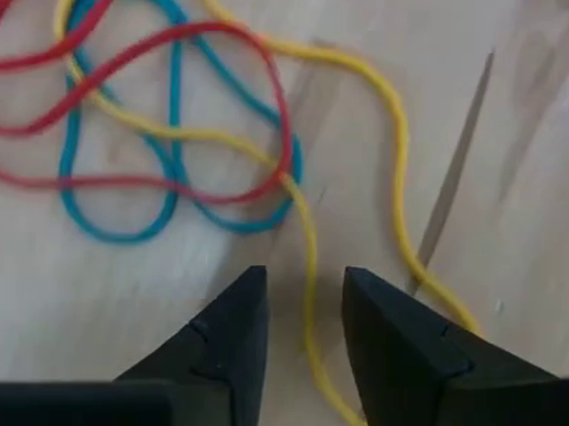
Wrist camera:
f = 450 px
Give me the depth of the point at (69, 178). In cm, please. A rough figure will do. Reply in plain English. 11cm.
distance camera the point at (294, 354)
In cm, please. A rough figure will do. Reply in plain English. The point at (294, 354) sits about 11cm away.
So how far is the point at (37, 67) from the point at (144, 354) (cm)? A rough figure will do. Reply in plain English. Somewhere around 8cm.
If you measured straight from the point at (144, 263) to the point at (69, 178) with a ruler, what would you get (cm)? A rough figure will do. Reply in plain English. Around 3cm.
